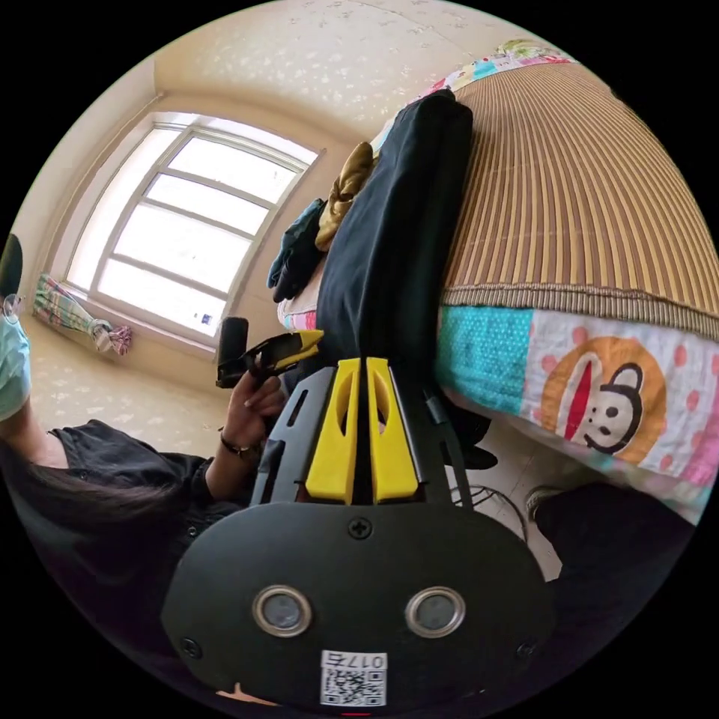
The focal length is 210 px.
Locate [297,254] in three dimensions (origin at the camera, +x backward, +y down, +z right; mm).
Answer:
(-501, -308, -166)

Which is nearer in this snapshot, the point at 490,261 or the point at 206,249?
the point at 490,261

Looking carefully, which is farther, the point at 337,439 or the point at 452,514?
the point at 337,439

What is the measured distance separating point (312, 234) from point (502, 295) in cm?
56.0

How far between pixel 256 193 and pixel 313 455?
1.85 metres

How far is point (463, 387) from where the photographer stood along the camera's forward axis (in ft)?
0.39

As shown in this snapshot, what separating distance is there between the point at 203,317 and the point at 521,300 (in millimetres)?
1613

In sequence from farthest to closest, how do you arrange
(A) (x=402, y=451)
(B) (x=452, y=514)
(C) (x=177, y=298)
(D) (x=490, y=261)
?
1. (C) (x=177, y=298)
2. (D) (x=490, y=261)
3. (A) (x=402, y=451)
4. (B) (x=452, y=514)

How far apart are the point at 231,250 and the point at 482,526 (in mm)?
1703

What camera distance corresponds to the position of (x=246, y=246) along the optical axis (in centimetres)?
120.5

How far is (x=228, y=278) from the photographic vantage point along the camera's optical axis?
1.22 metres

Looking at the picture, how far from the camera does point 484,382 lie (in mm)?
105

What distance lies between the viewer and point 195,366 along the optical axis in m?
1.12

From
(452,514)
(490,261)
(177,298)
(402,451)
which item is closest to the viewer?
(452,514)

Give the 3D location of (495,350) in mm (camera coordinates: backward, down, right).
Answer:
(-96, -9, 72)

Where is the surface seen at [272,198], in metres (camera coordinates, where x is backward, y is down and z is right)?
(-1.159, -1.248, -0.641)

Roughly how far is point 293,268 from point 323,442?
22.15 inches

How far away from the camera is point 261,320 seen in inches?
49.07

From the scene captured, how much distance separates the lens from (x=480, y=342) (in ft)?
0.34

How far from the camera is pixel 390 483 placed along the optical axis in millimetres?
61

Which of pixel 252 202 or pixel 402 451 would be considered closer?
pixel 402 451

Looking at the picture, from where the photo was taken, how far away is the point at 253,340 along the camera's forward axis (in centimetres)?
125.5

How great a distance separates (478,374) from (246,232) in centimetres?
166.6
